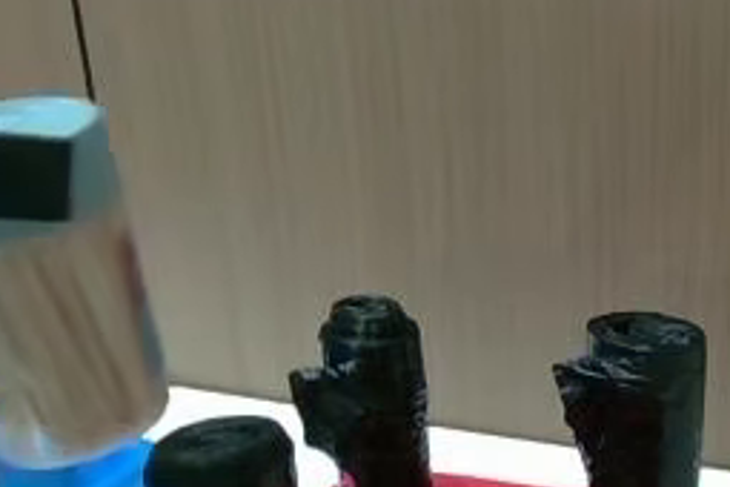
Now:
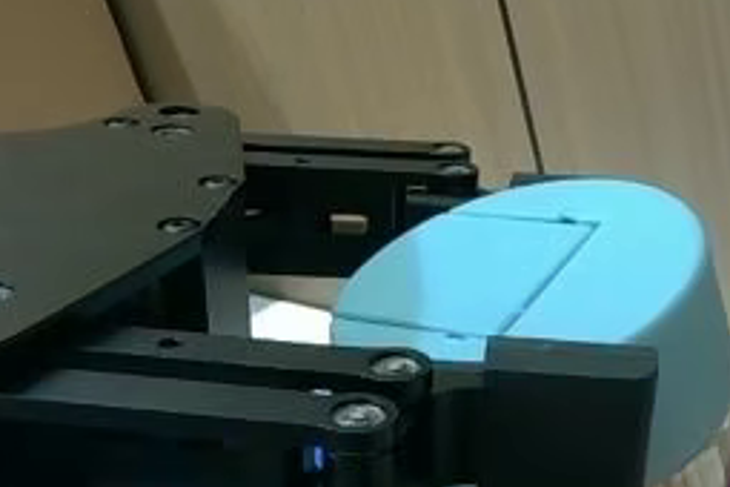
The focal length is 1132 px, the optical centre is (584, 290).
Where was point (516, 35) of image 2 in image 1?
[92, 64]
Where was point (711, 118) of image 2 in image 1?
[267, 144]
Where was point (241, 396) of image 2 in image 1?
on the gripper
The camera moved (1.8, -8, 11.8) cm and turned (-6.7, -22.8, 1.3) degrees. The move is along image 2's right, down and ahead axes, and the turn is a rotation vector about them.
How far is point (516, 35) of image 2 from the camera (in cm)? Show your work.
Match in image 1: (92, 64)
Lens distortion: small
With the camera's turn undone = (92, 64) rotated by (6.7, 22.8, -1.3) degrees = (558, -48)
Shift in y = -48 - 35 = -83 px
Pixels from centre = -48 - 290 = -338 px
Depth = (focal length * move down - pixels from centre * move ahead) / shift = (1132 * (-8) - (-338) * 11.8) / (-83) = (-9056 - (-3988.4)) / (-83) = -5067.6 / (-83) = 61.1 cm
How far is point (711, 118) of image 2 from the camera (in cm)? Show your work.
Match in image 1: (267, 144)
Lens distortion: small
With the camera's turn undone = (267, 144) rotated by (6.7, 22.8, -1.3) degrees = (720, 14)
Shift in y = 14 - 118 = -104 px
Pixels from centre = 14 - 290 = -276 px
Depth = (focal length * move down - pixels from centre * move ahead) / shift = (1132 * (-8) - (-276) * 11.8) / (-104) = (-9056 - (-3256.8)) / (-104) = -5799.2 / (-104) = 55.8 cm
